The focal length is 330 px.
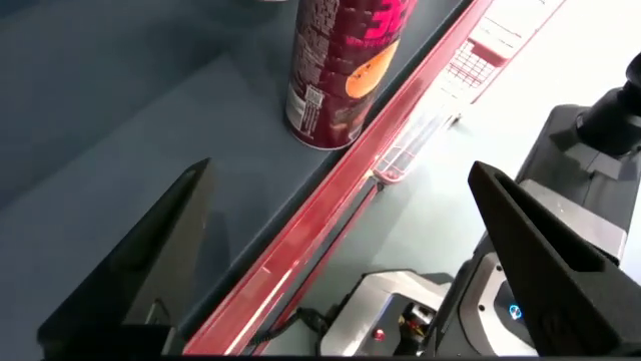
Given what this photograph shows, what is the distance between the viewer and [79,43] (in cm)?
27.6

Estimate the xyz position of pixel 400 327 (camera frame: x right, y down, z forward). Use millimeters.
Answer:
(239, 413, 970)

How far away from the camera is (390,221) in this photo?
4.252ft

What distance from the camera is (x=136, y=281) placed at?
72mm

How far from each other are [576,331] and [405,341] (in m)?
0.99

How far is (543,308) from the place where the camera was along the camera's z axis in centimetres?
8.8

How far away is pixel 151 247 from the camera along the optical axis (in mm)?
83

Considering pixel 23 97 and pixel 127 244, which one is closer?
pixel 127 244

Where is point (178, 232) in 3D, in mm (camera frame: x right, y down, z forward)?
(-38, 12, 90)

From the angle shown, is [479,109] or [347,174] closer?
[347,174]

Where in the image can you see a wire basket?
(471, 60)

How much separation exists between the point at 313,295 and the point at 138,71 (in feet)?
3.14

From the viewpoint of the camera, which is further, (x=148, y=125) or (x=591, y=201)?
(x=591, y=201)

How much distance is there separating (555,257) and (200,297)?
18.5 centimetres

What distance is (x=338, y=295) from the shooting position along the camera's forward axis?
111.4cm

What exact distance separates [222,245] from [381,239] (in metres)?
1.09

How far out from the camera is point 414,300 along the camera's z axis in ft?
3.29

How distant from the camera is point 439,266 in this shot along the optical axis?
1.26 metres
